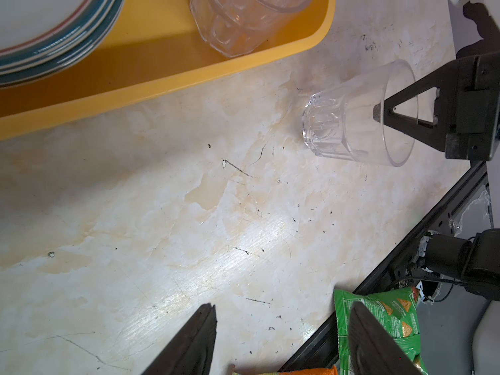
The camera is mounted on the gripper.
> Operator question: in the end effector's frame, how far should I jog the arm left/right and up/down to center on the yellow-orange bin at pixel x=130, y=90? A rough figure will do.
Left 0.08 meters and up 0.08 meters.
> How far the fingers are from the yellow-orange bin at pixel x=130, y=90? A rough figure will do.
0.13 meters.
